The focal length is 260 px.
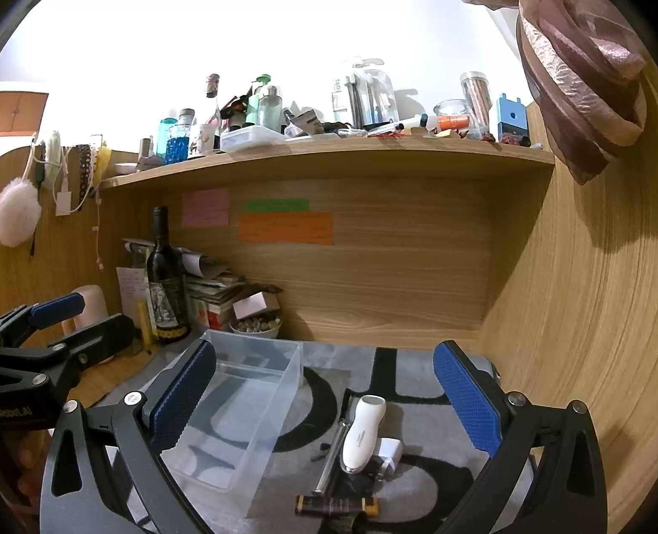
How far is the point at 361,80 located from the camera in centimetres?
38.7

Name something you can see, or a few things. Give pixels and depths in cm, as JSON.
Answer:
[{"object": "grey patterned mat", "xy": [415, 379], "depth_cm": 38.8}, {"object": "metal rod", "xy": [330, 460], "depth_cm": 22.5}]

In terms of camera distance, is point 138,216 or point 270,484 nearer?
point 270,484

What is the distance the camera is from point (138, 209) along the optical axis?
0.504m

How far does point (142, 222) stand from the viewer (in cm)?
52.3

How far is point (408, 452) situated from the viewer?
24.3 cm

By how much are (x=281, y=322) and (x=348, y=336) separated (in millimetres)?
143

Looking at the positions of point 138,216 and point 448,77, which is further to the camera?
point 138,216

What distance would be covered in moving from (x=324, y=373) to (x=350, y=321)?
0.477 feet

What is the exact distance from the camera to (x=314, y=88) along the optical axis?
46.3 cm

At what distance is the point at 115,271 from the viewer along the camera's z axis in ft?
1.460

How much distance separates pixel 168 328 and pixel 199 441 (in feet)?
0.798

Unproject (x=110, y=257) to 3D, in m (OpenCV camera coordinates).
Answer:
(-0.482, -0.025, 0.427)

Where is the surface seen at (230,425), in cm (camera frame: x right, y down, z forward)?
(-12.8, 20.7, 27.8)

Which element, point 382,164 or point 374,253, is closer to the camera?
point 382,164

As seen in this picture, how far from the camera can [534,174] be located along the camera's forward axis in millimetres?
253

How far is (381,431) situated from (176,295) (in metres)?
0.402

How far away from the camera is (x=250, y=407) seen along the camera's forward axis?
0.318m
